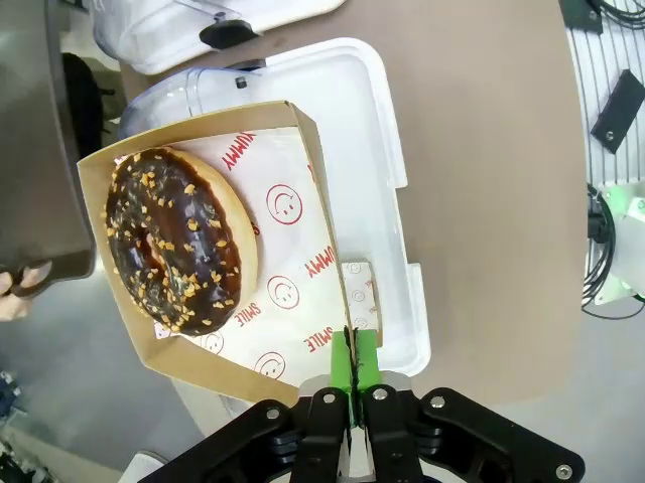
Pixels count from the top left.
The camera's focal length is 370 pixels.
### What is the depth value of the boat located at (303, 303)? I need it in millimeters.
163 millimeters

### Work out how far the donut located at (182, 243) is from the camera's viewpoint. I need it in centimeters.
13.3 centimeters

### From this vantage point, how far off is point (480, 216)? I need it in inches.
16.8 inches

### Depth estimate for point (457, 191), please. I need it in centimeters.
42.0 centimeters

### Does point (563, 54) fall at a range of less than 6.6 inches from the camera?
no

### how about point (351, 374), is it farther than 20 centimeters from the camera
no

